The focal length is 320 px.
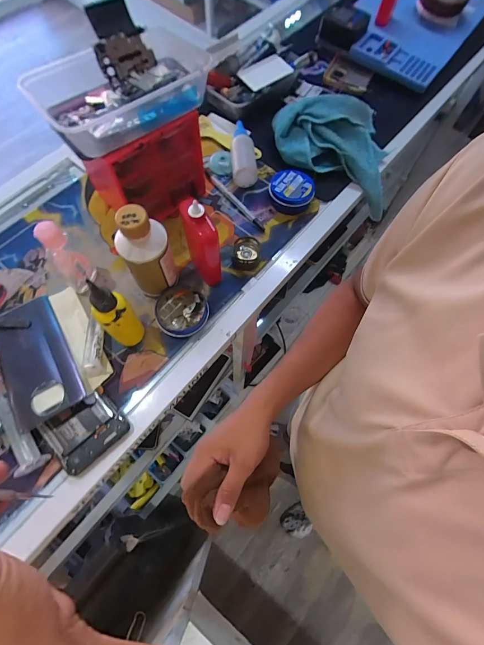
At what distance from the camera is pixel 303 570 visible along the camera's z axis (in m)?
1.171

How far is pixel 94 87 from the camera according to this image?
37.4 cm

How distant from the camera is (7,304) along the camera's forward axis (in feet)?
1.326

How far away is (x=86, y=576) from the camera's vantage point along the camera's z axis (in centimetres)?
58.9

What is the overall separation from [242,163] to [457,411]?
421mm

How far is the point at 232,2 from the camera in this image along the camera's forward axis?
1539 mm

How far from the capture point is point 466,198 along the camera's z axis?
0.216m

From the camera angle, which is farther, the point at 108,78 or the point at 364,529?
the point at 108,78

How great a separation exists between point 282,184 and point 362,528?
42.3 centimetres

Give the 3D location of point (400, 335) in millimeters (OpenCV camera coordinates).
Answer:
(124, 11, 249)

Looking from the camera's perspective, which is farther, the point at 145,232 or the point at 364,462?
the point at 145,232

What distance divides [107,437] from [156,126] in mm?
331

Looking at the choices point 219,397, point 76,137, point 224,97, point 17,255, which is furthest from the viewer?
point 219,397

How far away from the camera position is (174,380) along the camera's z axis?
38.4 centimetres

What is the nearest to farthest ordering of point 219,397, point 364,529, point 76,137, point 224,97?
point 364,529 → point 76,137 → point 224,97 → point 219,397

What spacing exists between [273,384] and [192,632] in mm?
452

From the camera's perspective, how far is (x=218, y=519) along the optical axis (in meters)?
0.337

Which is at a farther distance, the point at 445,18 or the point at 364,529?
the point at 445,18

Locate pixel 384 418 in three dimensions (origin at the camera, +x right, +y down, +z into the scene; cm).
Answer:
(10.7, 7.3, 23.8)

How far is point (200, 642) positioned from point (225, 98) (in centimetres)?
86.8

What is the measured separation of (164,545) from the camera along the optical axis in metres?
0.847

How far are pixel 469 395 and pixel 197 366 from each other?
28.2 centimetres

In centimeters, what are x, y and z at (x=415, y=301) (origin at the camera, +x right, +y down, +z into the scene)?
(13.0, -1.5, 23.9)
